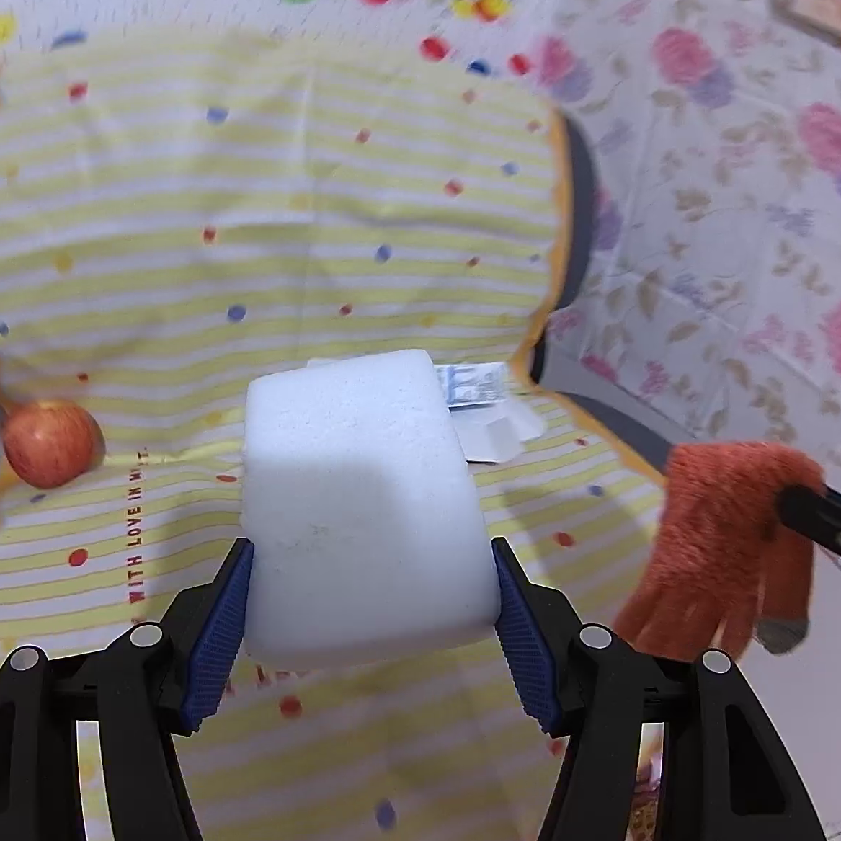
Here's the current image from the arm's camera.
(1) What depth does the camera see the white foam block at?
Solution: ~12.0 centimetres
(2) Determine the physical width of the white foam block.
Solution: ~6.7 centimetres
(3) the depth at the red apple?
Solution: ~26.5 centimetres
